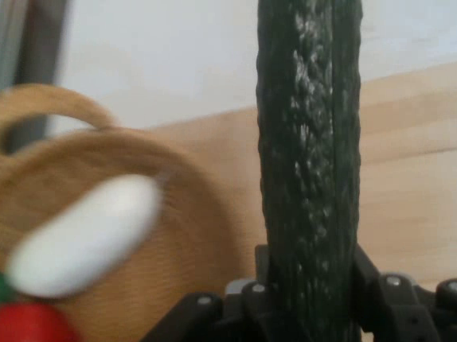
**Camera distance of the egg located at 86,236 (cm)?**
36.7 cm from the camera.

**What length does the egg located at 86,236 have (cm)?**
Probably 13.3 cm.

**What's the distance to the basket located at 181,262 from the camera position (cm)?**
The basket located at 181,262 sits about 39.5 cm away.

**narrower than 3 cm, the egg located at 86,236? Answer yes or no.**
no

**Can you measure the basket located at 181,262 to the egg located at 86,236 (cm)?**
7.9 cm

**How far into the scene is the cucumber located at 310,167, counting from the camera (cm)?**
Somewhere near 14.2 cm.

